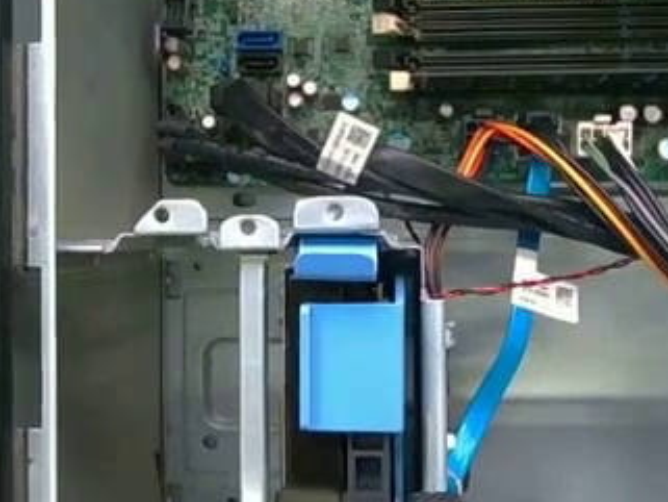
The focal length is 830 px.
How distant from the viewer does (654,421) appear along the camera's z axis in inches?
12.69

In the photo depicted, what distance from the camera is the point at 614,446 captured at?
32.4 cm

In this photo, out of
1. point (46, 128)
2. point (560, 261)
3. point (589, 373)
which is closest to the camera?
point (46, 128)

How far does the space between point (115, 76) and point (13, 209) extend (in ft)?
0.352

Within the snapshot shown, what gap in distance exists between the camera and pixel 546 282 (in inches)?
10.23

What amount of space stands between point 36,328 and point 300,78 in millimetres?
172

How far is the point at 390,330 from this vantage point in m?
0.171

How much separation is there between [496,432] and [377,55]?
153 mm

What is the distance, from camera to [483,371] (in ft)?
1.062

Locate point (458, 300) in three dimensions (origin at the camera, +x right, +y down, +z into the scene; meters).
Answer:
(0.049, 0.019, 0.324)

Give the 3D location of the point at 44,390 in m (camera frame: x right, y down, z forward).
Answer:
(-0.058, 0.028, 0.167)

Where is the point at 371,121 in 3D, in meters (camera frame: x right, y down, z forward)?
(0.014, -0.049, 0.309)

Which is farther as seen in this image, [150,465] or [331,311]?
[150,465]

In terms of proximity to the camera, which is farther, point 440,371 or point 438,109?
point 438,109

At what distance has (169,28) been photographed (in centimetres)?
30.7

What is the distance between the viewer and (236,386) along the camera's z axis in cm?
33.2

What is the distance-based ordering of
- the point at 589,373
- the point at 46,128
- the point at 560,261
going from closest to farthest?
1. the point at 46,128
2. the point at 560,261
3. the point at 589,373

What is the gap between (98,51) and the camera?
242 millimetres

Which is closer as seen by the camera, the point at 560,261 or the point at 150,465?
the point at 560,261

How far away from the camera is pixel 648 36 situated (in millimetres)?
293

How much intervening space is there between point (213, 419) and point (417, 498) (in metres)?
0.185

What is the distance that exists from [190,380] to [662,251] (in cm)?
18.5

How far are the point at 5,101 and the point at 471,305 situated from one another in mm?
208
